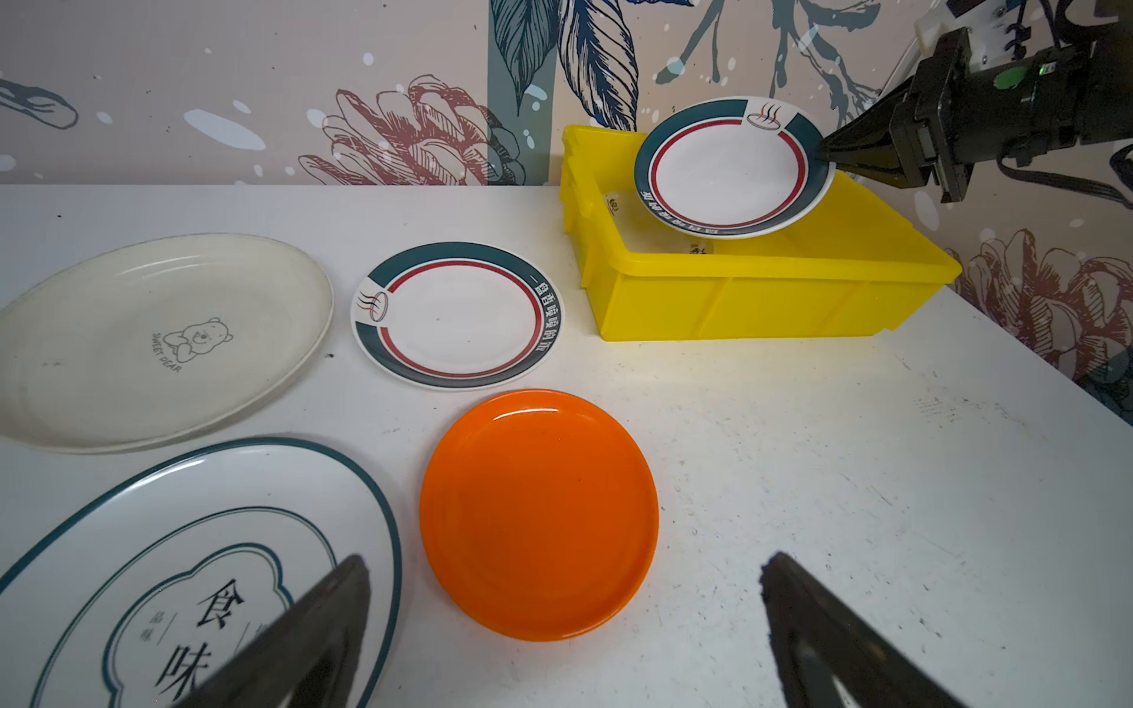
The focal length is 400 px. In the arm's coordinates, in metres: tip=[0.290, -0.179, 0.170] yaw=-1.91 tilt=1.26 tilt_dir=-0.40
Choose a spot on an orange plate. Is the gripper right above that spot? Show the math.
Orange plate: pixel (540, 492)
Where the gripper would land: (505, 684)
Gap right in the picture: about 0.014 m
Gap up in the picture: about 0.095 m
Picture right, in the arm's axes = (cos(yaw), sin(yaw)) = (cos(-1.91), sin(-1.91)) = (-0.333, -0.943)
Picture up, in the arm's axes = (-sin(yaw), cos(yaw)) = (0.943, -0.333)
Move = gap right * picture right + gap up * picture up = 0.014 * (-0.333, -0.943) + 0.095 * (0.943, -0.333) = (0.085, -0.045) m
Goal = tip + move = (0.290, -0.179) + (0.085, -0.045) = (0.375, -0.224) m
Distance to move = sqrt(0.085^2 + (-0.045)^2) = 0.096 m
Lined up (within 0.02 m)? 0.096 >= 0.02, so no
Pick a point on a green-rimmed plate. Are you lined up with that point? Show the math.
Green-rimmed plate: pixel (729, 173)
Where the gripper would land: (505, 684)
Gap right in the picture: about 0.181 m
Gap up in the picture: about 0.368 m
Picture right, in the arm's axes = (cos(yaw), sin(yaw)) = (cos(-1.91), sin(-1.91)) = (-0.333, -0.943)
Picture up, in the arm's axes = (-sin(yaw), cos(yaw)) = (0.943, -0.333)
Move = gap right * picture right + gap up * picture up = 0.181 * (-0.333, -0.943) + 0.368 * (0.943, -0.333) = (0.287, -0.293) m
Goal = tip + move = (0.290, -0.179) + (0.287, -0.293) = (0.577, -0.472) m
Distance to move = sqrt(0.287^2 + (-0.293)^2) = 0.410 m
Lined up (within 0.02 m)? 0.410 >= 0.02, so no
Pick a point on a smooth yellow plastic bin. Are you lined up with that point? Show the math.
Smooth yellow plastic bin: pixel (835, 276)
Where the gripper would land: (505, 684)
Gap right in the picture: about 0.260 m
Gap up in the picture: about 0.258 m
Picture right, in the arm's axes = (cos(yaw), sin(yaw)) = (cos(-1.91), sin(-1.91)) = (-0.333, -0.943)
Picture up, in the arm's axes = (-sin(yaw), cos(yaw)) = (0.943, -0.333)
Move = gap right * picture right + gap up * picture up = 0.260 * (-0.333, -0.943) + 0.258 * (0.943, -0.333) = (0.157, -0.331) m
Goal = tip + move = (0.290, -0.179) + (0.157, -0.331) = (0.447, -0.510) m
Distance to move = sqrt(0.157^2 + (-0.331)^2) = 0.366 m
Lined up (within 0.02 m)? 0.366 >= 0.02, so no
